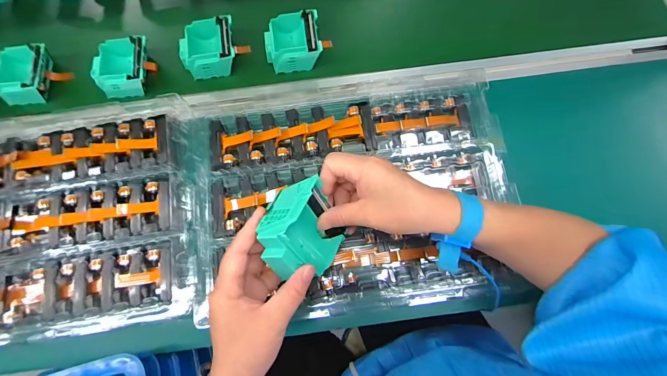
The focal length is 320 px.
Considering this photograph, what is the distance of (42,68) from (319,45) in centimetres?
40.6

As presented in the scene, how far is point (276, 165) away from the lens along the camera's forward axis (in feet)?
1.303

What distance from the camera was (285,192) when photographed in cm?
29.6

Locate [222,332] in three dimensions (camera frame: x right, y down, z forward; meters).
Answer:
(-0.089, 0.116, 0.257)

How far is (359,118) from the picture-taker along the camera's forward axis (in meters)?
0.403

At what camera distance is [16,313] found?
1.204 ft

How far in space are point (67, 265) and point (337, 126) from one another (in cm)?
36.0

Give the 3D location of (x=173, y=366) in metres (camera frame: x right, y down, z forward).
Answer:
(-0.208, 0.232, 0.416)

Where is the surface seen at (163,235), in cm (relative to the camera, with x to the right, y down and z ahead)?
(-20.3, 5.6, 38.2)

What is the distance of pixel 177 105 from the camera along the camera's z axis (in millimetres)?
430

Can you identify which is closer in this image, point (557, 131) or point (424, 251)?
point (424, 251)

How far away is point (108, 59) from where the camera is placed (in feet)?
1.519

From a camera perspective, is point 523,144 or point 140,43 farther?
point 523,144

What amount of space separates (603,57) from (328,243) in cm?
55.1

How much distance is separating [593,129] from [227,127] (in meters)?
0.622

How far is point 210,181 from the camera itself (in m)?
0.392

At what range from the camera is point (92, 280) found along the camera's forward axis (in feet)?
1.243

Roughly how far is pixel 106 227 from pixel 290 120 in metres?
0.256

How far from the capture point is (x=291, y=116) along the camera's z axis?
1.357 ft

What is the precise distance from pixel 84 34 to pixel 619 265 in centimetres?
77.5

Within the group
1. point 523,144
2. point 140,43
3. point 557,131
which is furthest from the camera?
point 523,144

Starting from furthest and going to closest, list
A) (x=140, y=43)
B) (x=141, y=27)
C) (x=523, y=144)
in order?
(x=523, y=144) > (x=141, y=27) > (x=140, y=43)

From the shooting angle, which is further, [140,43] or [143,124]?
[140,43]
